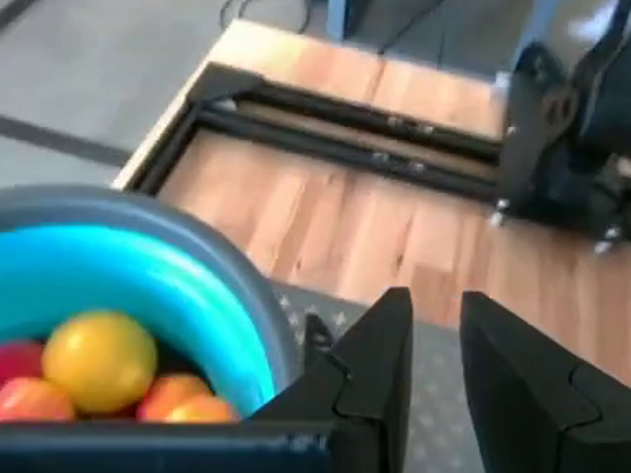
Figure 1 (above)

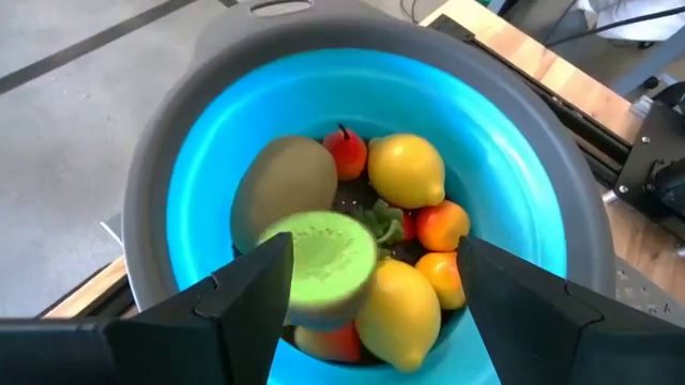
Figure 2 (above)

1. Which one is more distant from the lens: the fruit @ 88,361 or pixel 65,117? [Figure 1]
Pixel 65,117.
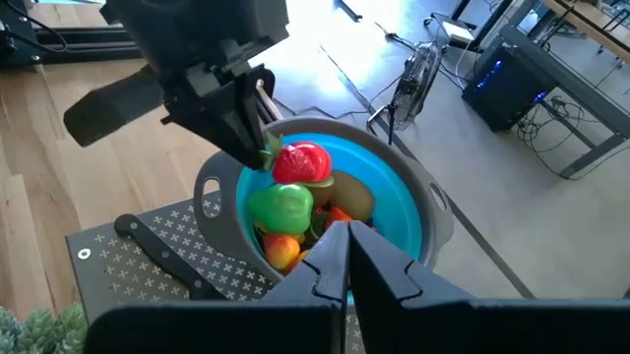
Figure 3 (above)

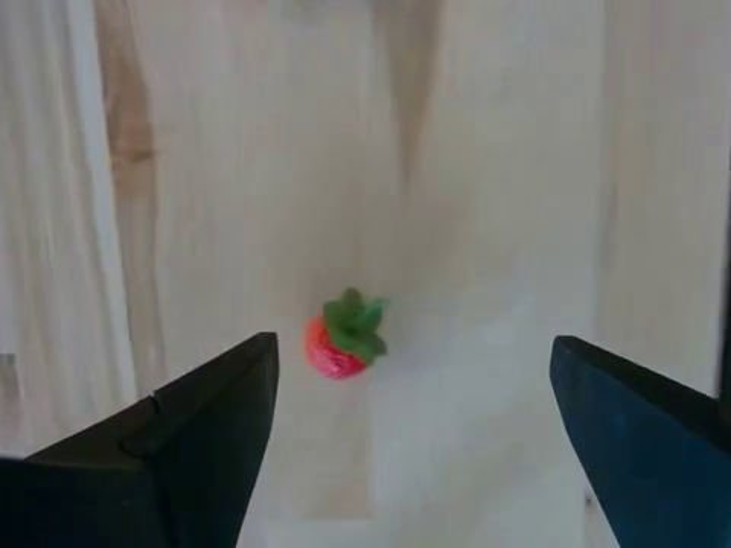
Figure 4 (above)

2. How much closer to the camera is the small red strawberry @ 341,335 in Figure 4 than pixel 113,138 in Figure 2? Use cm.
111.8 centimetres.
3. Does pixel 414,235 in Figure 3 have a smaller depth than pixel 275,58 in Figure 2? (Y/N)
N.
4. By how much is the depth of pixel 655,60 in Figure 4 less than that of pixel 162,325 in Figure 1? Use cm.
7.2 centimetres.
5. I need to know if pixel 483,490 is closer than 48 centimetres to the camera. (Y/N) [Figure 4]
Y.
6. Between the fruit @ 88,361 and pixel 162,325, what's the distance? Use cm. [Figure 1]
3.2 centimetres.
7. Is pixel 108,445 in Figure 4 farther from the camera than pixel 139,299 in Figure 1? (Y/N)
N.
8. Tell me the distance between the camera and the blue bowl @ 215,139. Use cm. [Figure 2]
16.6 centimetres.
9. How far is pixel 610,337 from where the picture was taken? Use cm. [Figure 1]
43.1 centimetres.
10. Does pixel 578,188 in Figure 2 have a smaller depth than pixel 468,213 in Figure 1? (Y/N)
Y.
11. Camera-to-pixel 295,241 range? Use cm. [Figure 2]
15.1 centimetres.
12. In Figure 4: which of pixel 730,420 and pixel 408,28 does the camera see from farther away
Pixel 408,28.
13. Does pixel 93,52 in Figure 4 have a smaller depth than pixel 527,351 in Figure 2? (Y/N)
N.
